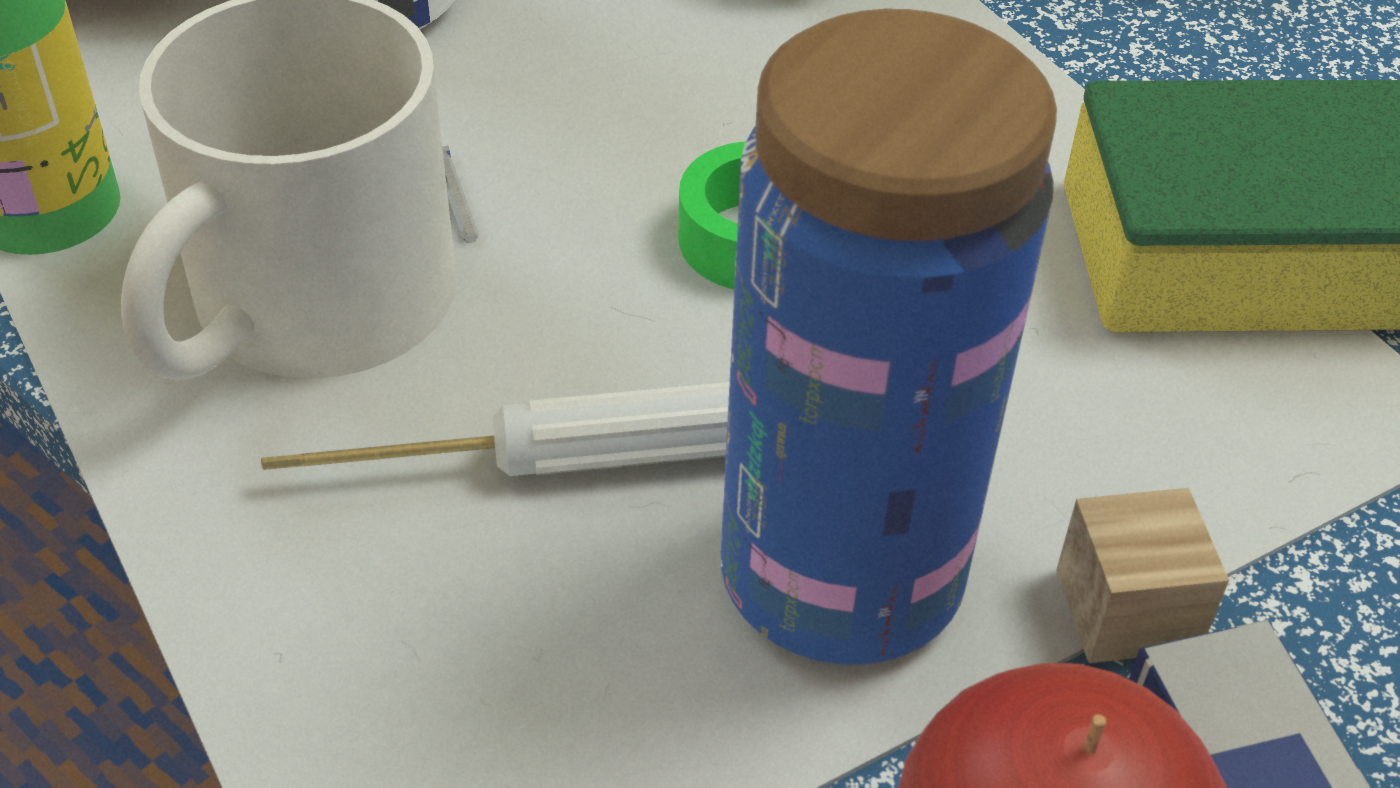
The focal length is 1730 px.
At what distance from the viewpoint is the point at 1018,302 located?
13.55 inches

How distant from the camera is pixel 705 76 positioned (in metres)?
0.583

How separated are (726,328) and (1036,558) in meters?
0.114

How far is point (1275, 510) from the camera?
1.504 feet

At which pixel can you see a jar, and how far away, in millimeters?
(877, 323), 332 millimeters

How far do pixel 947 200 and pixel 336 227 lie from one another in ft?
0.631

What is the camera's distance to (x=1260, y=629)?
0.405 metres

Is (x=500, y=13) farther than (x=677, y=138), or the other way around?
(x=500, y=13)

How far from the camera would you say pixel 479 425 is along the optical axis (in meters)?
0.472

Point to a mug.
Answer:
[296,224]

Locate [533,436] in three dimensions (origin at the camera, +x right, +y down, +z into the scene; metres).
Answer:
(-0.043, 0.011, 0.446)

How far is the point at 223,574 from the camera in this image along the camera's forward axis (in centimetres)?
43.6

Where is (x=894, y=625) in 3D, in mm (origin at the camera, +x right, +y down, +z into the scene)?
(45, 54, 405)

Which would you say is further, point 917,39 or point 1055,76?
point 1055,76

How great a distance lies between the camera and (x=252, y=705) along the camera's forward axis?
41.0cm

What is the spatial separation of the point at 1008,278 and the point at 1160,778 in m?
0.101

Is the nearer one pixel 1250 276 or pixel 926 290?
pixel 926 290

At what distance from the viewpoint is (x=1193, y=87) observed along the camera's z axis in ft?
1.698

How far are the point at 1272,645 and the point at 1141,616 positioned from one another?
0.099 ft
